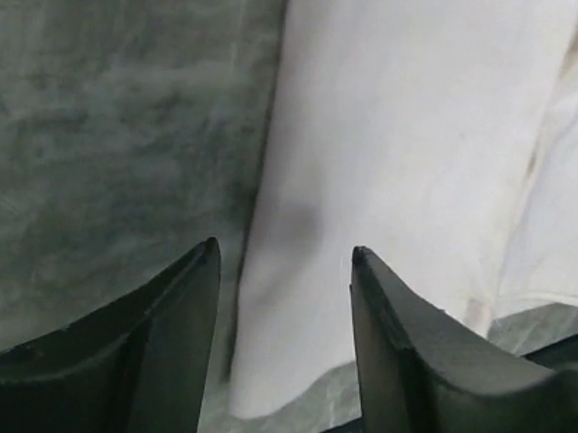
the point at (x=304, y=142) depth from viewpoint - 178 mm
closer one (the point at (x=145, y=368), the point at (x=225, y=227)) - the point at (x=145, y=368)
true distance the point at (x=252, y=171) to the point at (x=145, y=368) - 94 mm
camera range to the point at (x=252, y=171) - 173 mm
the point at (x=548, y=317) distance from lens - 342 mm
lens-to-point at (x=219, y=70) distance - 151 mm
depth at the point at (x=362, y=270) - 125 mm
